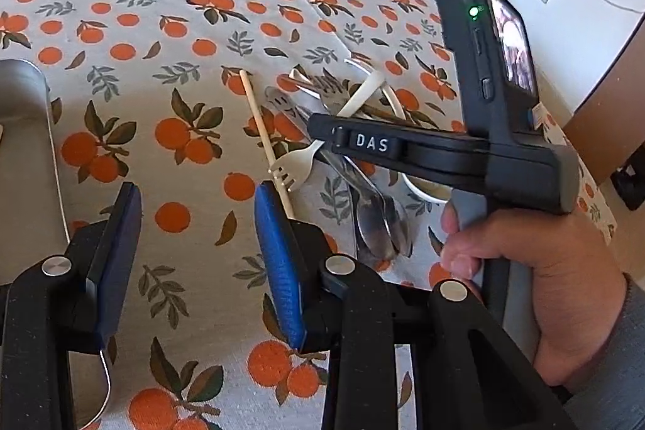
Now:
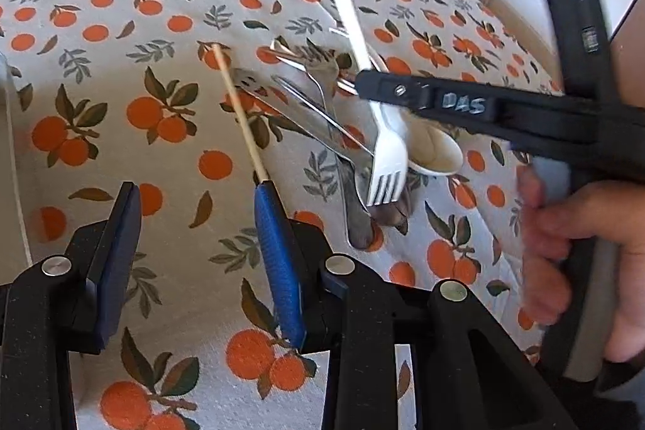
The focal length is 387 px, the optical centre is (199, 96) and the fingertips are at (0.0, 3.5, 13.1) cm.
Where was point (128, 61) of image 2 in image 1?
[155, 82]
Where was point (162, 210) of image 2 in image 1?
[189, 229]
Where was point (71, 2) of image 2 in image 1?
[98, 18]
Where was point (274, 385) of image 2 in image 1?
[290, 392]
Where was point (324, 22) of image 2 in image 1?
[339, 52]
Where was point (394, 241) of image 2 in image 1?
[400, 263]
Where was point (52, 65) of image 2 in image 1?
[80, 80]
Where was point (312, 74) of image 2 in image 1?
[326, 104]
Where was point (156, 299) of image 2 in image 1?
[184, 311]
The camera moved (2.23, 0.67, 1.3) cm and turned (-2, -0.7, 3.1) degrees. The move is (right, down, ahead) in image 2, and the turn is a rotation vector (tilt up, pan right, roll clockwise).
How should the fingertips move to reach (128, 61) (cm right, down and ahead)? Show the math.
In image 1: (155, 82)
Lens distortion: small
With the camera's turn undone = (155, 82) rotated by (2, 0.7, -3.1) degrees = (159, 71)
Parallax in x = 159 − 128 = 31 px
Pixels from centre = 159 − 199 = -40 px
Depth = (focal length × move right − pixels from centre × move ahead) / parallax = (387 × 2.23 − (-40) × 1.3) / 31 = (863.01 − (-52)) / 31 = 915.01 / 31 = 29.5 cm
Right of the camera = (x − centre x) × depth / focal length = (128 − 199) × 29.5 / 387 = -5.4 cm
Down from the camera = (y − centre y) × depth / focal length = (61 − 96) × 29.5 / 387 = -2.7 cm
Offset = (right, down, depth) − fingertips = (-5.4, -2.7, 29.5) − (0.0, 3.5, 13.1) = (-5.4, -6.2, 16.4) cm
If I closed now, would that point be between the fingertips? no
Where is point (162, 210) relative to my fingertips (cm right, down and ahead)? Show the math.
In image 1: (189, 229)
Lens distortion: small
With the camera's turn undone = (189, 229) rotated by (2, 0.7, -3.1) degrees = (201, 214)
Parallax in x = 201 − 162 = 39 px
Pixels from centre = 201 − 199 = 2 px
Depth = (focal length × move right − pixels from centre × move ahead) / parallax = (387 × 2.23 − 2 × 1.3) / 39 = (863.01 − 2.6) / 39 = 860.41 / 39 = 22.1 cm
Right of the camera ≈ -2.2 cm
Down from the camera ≈ 6.8 cm
Offset = (right, down, depth) − fingertips = (-2.2, 6.8, 22.1) − (0.0, 3.5, 13.1) = (-2.2, 3.3, 9.0) cm
If I closed now, would that point be between the fingertips? no
